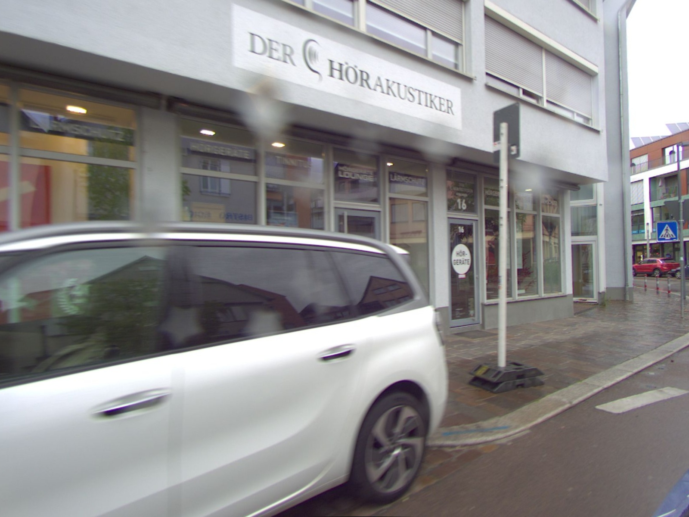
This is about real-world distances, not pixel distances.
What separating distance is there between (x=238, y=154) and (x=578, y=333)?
7.27m

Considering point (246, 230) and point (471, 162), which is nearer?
point (246, 230)

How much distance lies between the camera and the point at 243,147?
5998mm

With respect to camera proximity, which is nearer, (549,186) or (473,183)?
(473,183)

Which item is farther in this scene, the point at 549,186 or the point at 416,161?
the point at 549,186

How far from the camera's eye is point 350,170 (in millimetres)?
7093

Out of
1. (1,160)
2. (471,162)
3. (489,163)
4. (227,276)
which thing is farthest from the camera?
(489,163)

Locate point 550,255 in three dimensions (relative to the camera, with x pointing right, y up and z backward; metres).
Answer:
(5.64, 0.09, -11.42)

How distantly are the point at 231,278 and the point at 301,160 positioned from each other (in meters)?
4.58

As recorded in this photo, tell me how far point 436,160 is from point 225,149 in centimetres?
383

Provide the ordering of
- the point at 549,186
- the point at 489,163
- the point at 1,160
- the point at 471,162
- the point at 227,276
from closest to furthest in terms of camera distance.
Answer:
1. the point at 227,276
2. the point at 1,160
3. the point at 471,162
4. the point at 489,163
5. the point at 549,186

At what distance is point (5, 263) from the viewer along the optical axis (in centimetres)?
161

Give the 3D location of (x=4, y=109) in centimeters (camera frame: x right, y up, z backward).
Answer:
(-351, 149, -457)

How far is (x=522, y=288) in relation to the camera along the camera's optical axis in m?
10.1

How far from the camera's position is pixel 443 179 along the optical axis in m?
8.28

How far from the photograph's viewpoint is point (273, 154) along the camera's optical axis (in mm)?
6296

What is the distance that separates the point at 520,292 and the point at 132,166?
8458mm

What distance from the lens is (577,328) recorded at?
29.4 ft

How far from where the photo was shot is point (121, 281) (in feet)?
6.14

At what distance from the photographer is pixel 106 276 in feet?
5.93

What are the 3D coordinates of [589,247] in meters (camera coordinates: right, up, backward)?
(10.07, 0.42, -17.14)

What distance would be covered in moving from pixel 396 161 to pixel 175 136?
14.1 feet

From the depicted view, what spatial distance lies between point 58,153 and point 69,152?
0.93 metres
